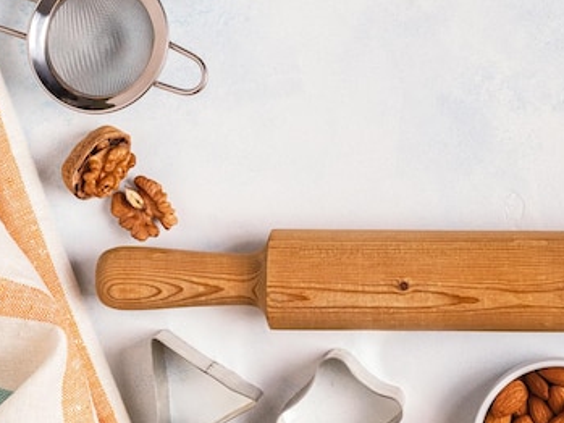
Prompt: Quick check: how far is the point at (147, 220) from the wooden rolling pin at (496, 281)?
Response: 0.169 metres.

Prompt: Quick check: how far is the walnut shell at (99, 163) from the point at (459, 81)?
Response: 0.173 metres.

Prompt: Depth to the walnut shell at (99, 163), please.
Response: 0.741 metres.

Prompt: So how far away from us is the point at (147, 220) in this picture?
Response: 0.754 metres.

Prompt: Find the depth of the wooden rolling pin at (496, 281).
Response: 0.730 metres.

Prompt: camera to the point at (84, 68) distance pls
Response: 0.737 metres.

